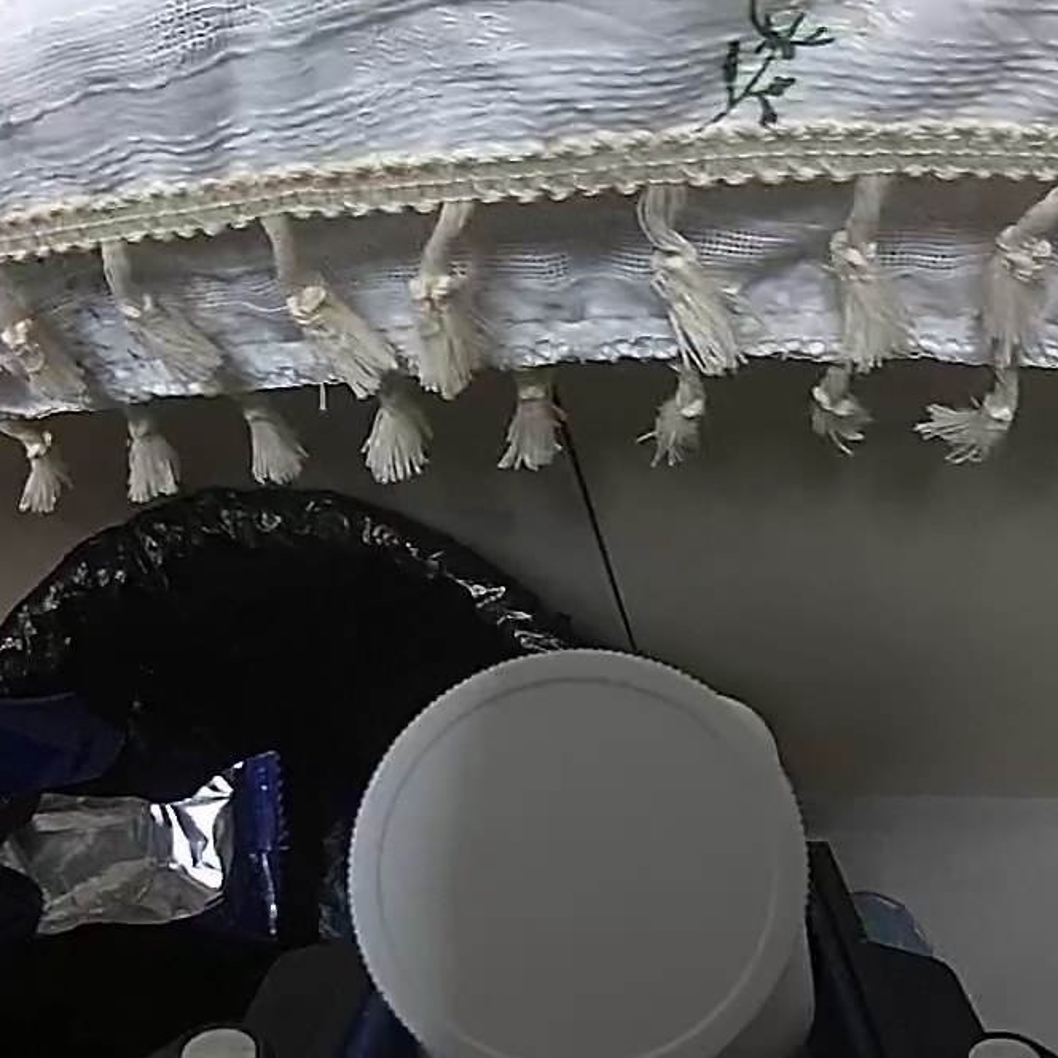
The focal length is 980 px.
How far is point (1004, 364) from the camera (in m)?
0.16
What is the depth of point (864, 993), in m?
0.09
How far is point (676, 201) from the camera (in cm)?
13.2
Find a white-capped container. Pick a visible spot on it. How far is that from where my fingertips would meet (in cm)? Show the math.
Where the fingertips would meet: pixel (631, 902), depth ≈ 12.9 cm
White-capped container: pixel (577, 846), depth ≈ 7.4 cm
Forward = object depth − fingertip depth = 7.4 − 12.9 = -5.5 cm
Right of the fingertips ≈ -0.5 cm
Down from the fingertips ≈ -2.0 cm
Total distance = √(forward² + right² + down²) = √((-5.5)² + (-0.5)² + (-2.0)²) = 5.9 cm
